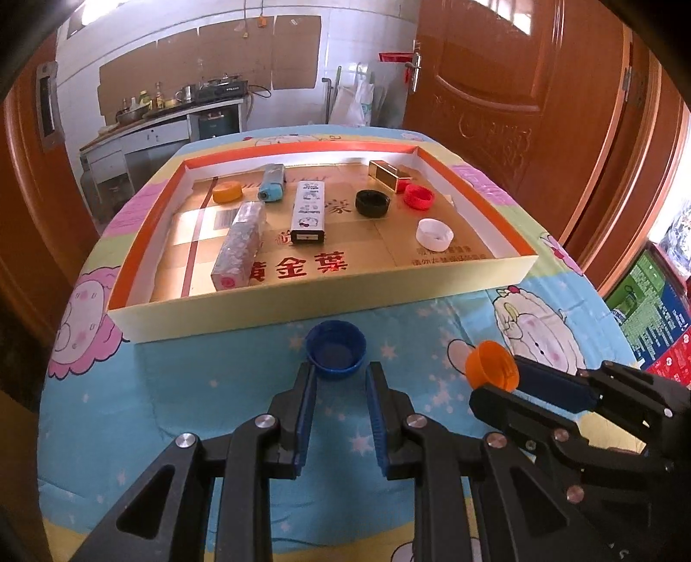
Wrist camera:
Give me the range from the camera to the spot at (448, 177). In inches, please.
I'd estimate 10 in.
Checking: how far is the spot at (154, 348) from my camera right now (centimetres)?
Looks like 13 cm.
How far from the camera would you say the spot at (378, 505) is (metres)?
About 0.09 m from the camera.
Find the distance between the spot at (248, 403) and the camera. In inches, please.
The depth is 5 in.
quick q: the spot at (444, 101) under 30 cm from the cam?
no
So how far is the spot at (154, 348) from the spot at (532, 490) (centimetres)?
About 18 cm apart.
